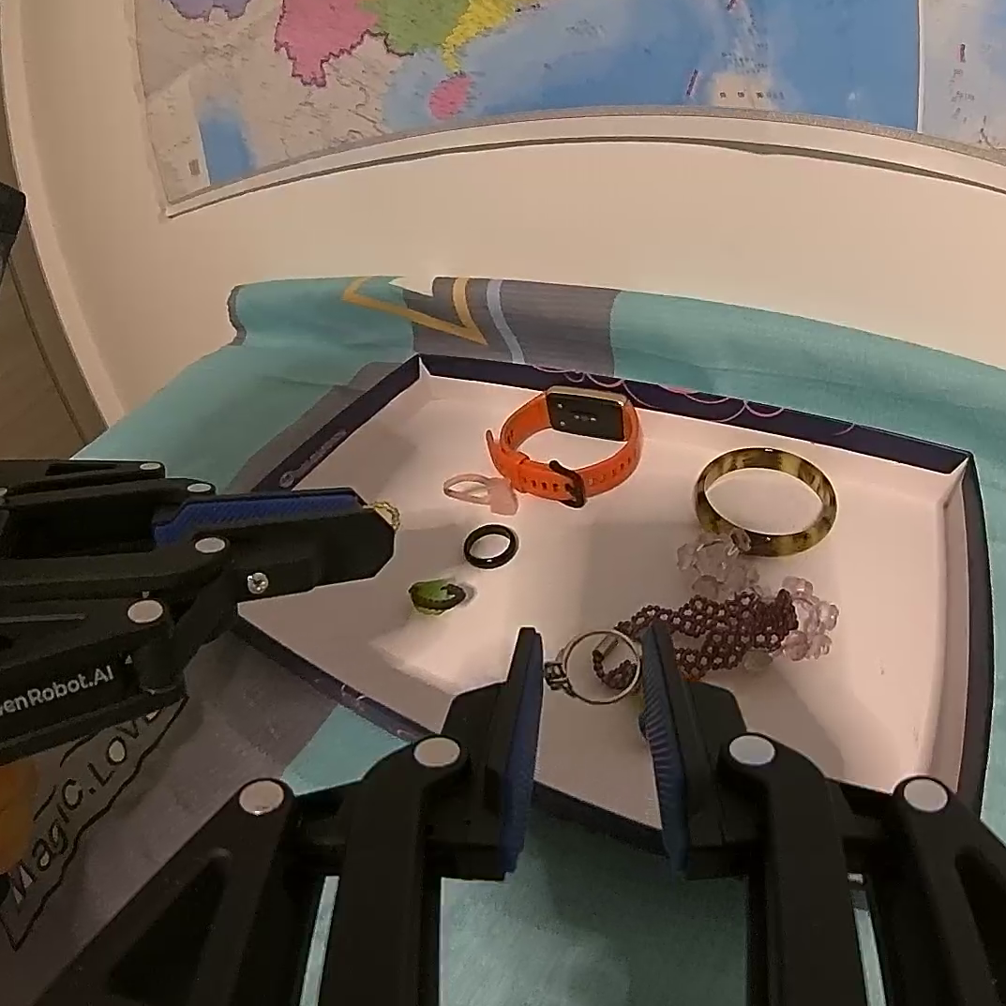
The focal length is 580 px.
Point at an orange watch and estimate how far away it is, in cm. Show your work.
Pixel: (597, 415)
Edge pixels: (507, 481), (634, 408)
Span in pixels = √((634 - 507)² + (481 - 408)²) = 146 px
Physical span ≈ 6.8 cm
Depth = focal length × physical span / span in pixels = 580 × 6.8 / 146 = 27.0 cm
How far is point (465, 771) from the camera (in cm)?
7.6
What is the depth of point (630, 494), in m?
0.253
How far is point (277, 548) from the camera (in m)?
0.117
